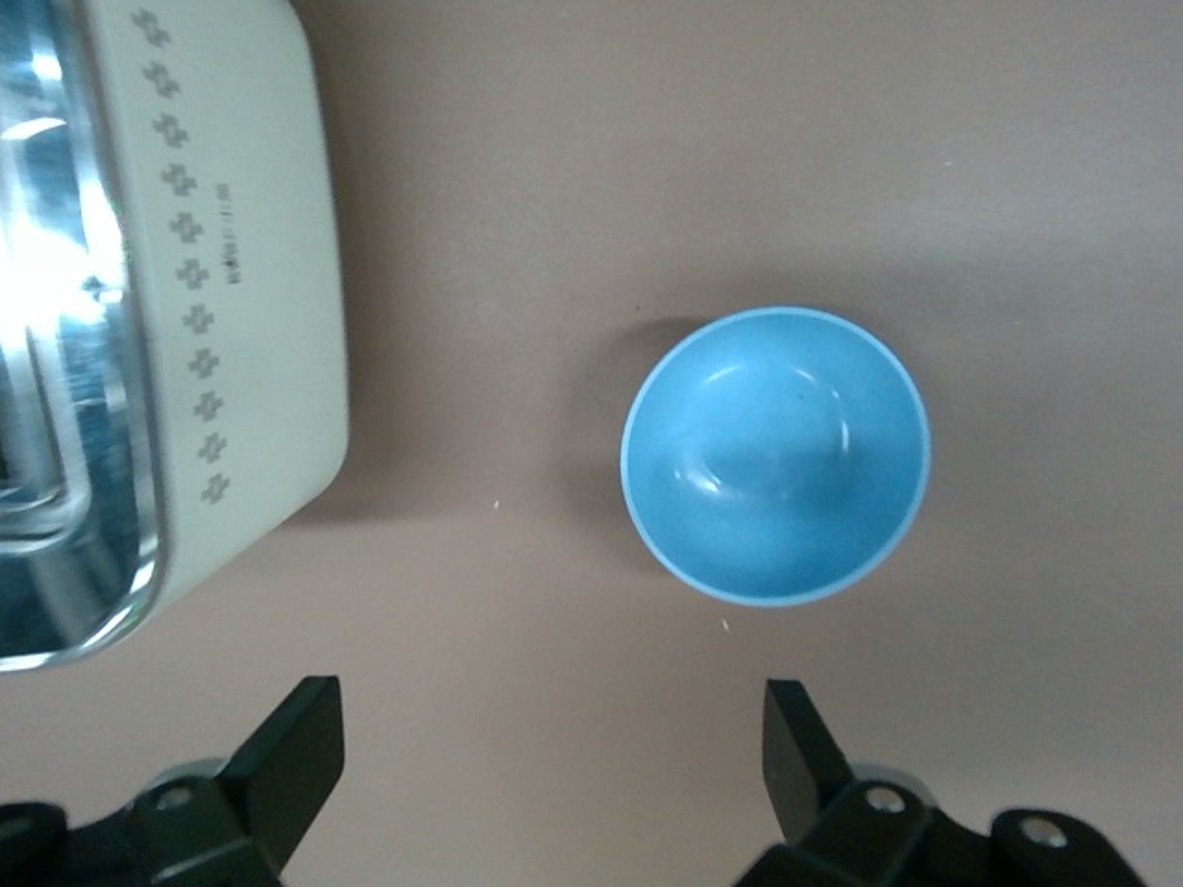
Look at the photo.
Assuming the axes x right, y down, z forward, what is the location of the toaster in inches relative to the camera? [-4.7, -0.5, 7.9]
